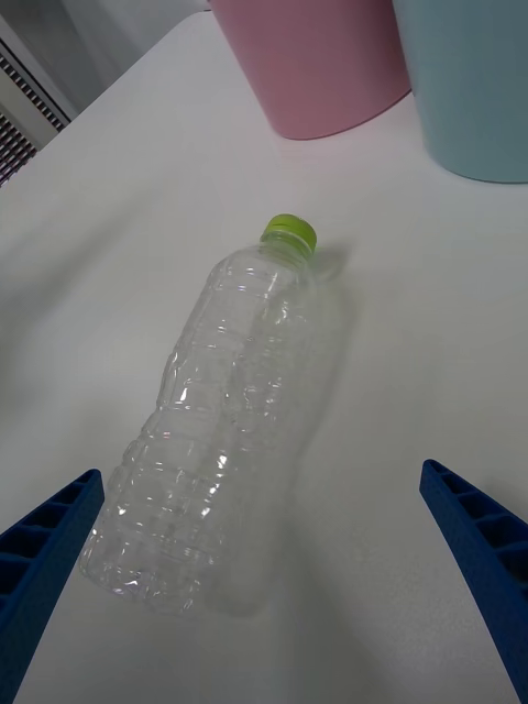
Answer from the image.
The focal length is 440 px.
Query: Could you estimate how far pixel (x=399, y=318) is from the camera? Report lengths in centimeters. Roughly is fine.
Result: About 23 cm
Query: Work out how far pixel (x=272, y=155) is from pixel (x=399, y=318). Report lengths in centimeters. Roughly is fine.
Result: About 22 cm
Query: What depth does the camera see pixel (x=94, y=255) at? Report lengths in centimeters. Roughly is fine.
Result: About 43 cm
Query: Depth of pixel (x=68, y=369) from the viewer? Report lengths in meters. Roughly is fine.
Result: About 0.35 m
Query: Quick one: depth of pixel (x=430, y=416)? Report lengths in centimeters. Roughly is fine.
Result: About 20 cm
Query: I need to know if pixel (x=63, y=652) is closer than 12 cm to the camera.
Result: No
